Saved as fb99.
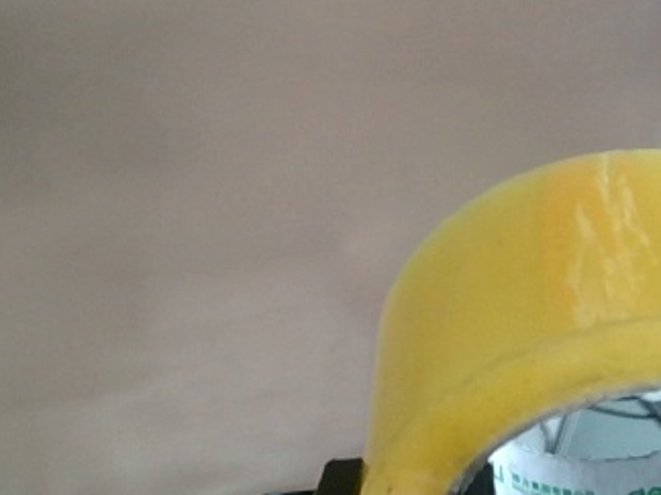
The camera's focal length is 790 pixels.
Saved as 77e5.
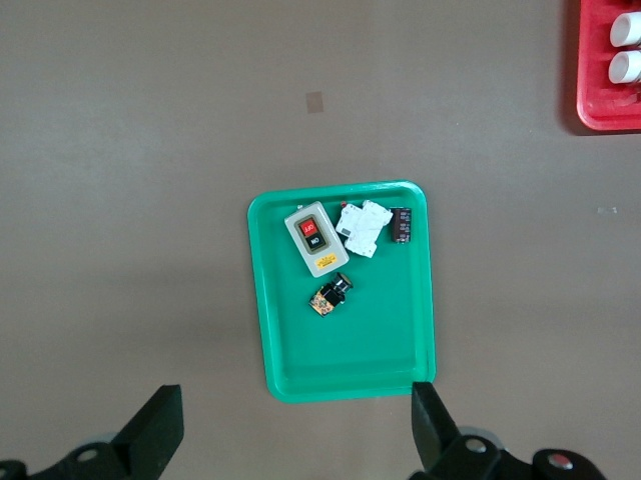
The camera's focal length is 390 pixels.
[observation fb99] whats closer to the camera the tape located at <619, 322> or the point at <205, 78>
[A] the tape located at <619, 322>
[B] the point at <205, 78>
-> [A]
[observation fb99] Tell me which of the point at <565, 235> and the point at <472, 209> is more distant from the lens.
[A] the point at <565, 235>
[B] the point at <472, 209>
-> [B]
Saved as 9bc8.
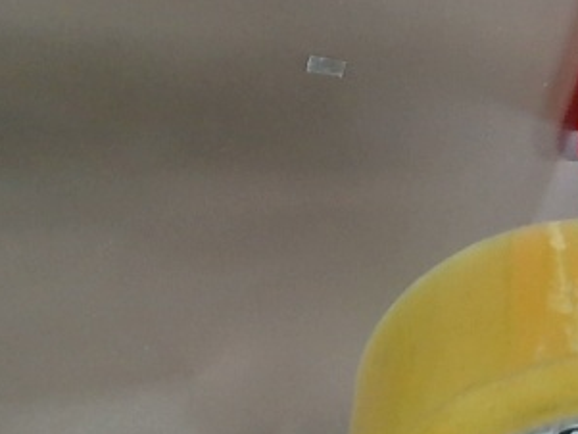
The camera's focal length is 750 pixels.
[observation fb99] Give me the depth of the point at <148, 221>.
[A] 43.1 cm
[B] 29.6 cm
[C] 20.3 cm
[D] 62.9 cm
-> [D]
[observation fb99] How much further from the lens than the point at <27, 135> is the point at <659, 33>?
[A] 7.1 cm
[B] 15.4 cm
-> [B]
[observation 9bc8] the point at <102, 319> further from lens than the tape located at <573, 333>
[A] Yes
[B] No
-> [A]
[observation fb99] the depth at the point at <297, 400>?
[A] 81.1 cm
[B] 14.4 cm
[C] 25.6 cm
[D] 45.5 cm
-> [A]
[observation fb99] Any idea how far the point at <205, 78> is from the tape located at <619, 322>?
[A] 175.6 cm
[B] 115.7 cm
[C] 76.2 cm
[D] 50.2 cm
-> [D]
